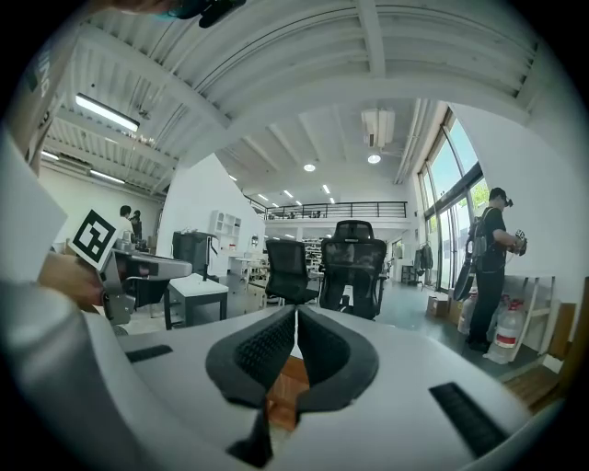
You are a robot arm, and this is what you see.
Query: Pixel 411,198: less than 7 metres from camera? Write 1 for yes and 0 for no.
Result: 1
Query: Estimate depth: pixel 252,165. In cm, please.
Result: Around 632.3 centimetres.
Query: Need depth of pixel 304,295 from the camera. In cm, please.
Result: Around 124.6 centimetres.
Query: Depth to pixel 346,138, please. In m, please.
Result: Around 4.644 metres.
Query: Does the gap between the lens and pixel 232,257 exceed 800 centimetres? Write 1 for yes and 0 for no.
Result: 0
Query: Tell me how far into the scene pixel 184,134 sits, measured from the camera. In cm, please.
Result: Around 165.3 centimetres.
